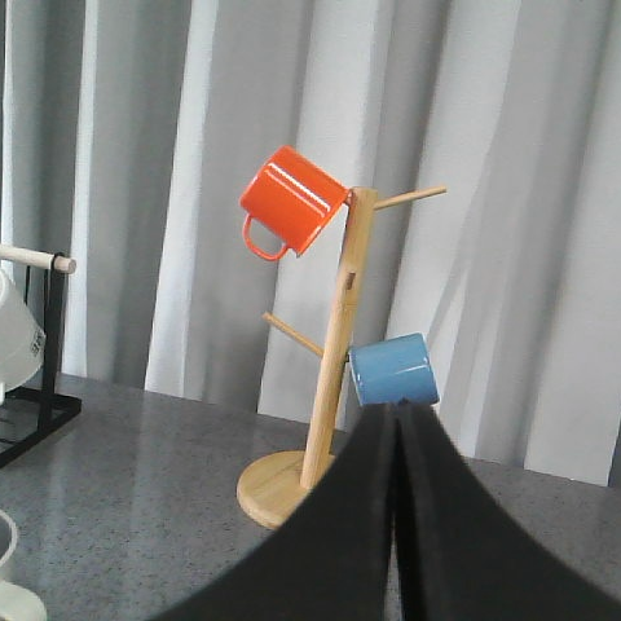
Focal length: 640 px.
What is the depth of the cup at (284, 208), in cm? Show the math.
Real span ≈ 6.8 cm
Edges: (249, 183), (317, 232)
Apparent span = √((317 − 249)² + (232 − 183)²) = 84 px
Depth = focal length × real span / apparent span = 640 × 6.8 / 84 = 51.8 cm
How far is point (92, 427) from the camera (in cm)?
65.0
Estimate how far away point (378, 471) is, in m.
0.087
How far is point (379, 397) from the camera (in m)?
0.542
